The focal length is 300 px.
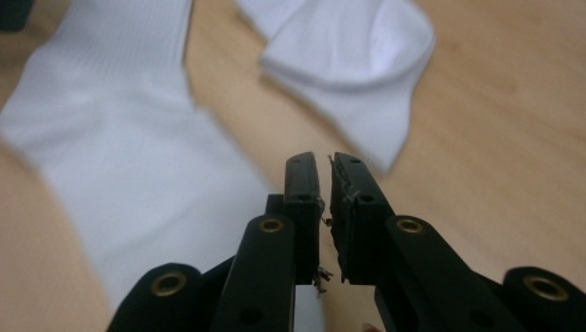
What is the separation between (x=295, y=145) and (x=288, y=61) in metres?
0.045

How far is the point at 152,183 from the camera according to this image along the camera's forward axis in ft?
0.459

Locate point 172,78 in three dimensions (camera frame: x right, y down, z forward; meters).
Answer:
(-0.066, -0.048, 0.164)

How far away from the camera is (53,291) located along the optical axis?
12.3cm

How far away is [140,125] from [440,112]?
161mm

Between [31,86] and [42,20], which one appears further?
[42,20]

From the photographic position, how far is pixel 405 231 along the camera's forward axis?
0.226 ft

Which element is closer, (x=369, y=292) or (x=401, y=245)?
(x=401, y=245)

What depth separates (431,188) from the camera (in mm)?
150

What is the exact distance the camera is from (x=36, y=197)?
0.137 meters

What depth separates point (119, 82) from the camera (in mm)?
160

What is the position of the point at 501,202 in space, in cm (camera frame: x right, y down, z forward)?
(10.4, 1.9, 14.9)

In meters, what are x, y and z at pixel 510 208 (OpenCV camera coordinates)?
(0.109, 0.021, 0.148)

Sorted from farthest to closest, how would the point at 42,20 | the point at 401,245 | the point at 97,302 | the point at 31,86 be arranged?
the point at 42,20 → the point at 31,86 → the point at 97,302 → the point at 401,245

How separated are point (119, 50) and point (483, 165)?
0.685ft

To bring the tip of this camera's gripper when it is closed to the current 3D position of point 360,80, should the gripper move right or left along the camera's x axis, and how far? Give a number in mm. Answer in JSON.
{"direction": "right", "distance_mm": 26}

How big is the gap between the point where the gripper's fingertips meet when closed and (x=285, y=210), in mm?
37

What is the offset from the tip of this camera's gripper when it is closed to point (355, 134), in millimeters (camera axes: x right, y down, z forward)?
(23, -22, 39)

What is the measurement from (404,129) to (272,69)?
3.01 inches

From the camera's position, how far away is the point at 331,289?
129 millimetres

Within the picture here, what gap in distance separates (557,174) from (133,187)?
21.4cm

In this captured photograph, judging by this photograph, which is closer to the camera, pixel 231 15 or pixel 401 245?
pixel 401 245

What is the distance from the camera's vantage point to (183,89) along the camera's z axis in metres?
0.162

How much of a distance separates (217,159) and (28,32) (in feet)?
0.465

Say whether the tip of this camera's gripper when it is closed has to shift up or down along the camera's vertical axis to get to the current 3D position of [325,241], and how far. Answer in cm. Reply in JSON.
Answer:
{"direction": "down", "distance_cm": 2.5}

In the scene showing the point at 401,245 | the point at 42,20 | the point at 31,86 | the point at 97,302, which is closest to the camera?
the point at 401,245

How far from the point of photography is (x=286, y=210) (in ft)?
0.253
